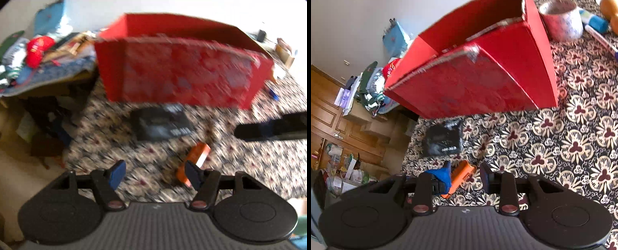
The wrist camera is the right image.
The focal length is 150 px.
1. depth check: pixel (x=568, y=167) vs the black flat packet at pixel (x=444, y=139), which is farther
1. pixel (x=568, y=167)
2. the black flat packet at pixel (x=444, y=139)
2. the black flat packet at pixel (x=444, y=139)
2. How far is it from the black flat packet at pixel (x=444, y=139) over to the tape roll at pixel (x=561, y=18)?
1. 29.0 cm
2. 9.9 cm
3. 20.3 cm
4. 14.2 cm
1. 29.0 cm
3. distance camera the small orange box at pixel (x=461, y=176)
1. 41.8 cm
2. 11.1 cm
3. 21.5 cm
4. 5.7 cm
3. 21.5 cm
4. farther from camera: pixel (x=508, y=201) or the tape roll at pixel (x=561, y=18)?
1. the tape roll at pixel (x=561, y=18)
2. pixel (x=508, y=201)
1. the tape roll at pixel (x=561, y=18)
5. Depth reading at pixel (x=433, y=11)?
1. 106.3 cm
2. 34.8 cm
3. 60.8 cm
3. 60.8 cm
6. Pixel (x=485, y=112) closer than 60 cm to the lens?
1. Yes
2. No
1. Yes
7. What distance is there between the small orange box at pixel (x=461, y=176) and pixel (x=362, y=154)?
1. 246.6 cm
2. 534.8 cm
1. 246.6 cm
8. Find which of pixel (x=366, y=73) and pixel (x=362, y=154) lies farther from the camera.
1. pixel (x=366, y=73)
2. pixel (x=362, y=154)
2. pixel (x=362, y=154)
